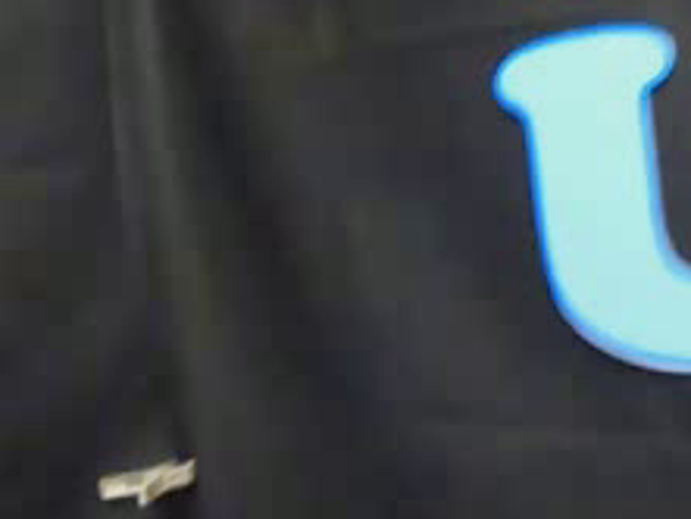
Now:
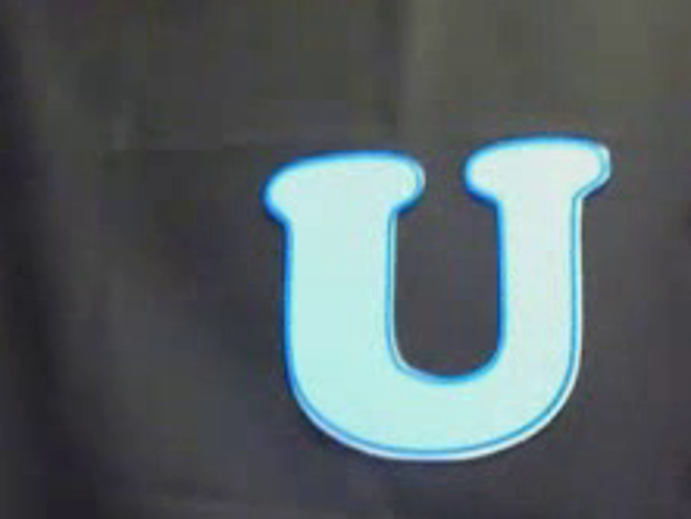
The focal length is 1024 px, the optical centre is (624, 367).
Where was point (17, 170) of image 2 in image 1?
[221, 91]
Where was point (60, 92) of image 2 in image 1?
[250, 2]
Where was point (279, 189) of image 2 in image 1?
[510, 77]
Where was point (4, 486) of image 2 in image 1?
[268, 417]
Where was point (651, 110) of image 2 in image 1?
out of view
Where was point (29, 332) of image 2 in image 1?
[271, 262]
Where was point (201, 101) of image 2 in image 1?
out of view
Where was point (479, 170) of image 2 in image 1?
out of view
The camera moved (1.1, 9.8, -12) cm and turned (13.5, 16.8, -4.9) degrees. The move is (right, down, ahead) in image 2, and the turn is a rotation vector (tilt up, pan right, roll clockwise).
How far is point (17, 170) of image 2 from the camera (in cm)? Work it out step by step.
Same point in image 1: (221, 91)
Lens distortion: too large to triangulate
Depth ≈ 98.5 cm
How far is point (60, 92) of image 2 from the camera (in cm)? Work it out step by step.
Same point in image 1: (250, 2)
Lens distortion: too large to triangulate
Depth ≈ 98.9 cm
